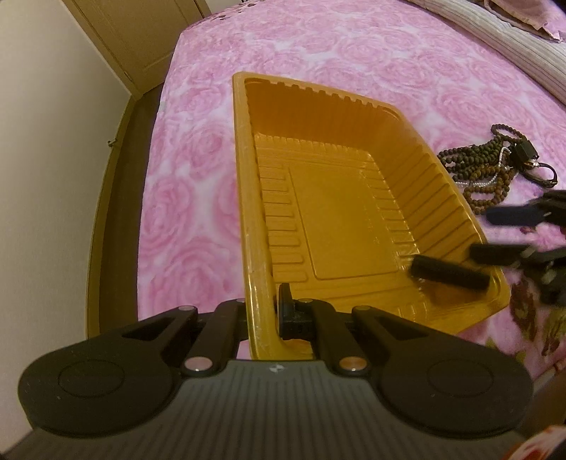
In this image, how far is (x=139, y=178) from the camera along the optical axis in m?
1.406

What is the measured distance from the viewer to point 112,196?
1.402 metres

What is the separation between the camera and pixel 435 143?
300mm

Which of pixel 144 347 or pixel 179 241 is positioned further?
pixel 179 241

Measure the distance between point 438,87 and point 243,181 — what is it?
43.1cm

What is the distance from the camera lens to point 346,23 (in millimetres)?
551

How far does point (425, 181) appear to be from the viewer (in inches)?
9.19

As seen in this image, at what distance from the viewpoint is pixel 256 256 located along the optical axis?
12.1 centimetres

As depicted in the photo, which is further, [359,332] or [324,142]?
[324,142]

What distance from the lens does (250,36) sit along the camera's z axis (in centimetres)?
61.7

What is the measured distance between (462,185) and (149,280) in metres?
0.397

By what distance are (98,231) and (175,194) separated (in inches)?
47.44

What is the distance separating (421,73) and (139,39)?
2.120m

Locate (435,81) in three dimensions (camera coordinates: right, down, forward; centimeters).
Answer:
(29.1, -26.4, 36.8)

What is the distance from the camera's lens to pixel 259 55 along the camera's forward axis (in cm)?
53.8

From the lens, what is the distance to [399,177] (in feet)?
0.867

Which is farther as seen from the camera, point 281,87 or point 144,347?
point 281,87

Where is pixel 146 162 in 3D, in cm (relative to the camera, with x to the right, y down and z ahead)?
(-80.9, -38.0, 146.1)

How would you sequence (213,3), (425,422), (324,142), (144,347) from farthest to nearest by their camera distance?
(213,3) > (324,142) > (144,347) > (425,422)

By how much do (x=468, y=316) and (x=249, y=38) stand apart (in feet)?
2.590

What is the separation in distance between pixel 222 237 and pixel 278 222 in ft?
0.357

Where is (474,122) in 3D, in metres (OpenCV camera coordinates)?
(0.307, -0.159, 0.303)

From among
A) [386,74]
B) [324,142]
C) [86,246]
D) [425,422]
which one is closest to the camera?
[425,422]
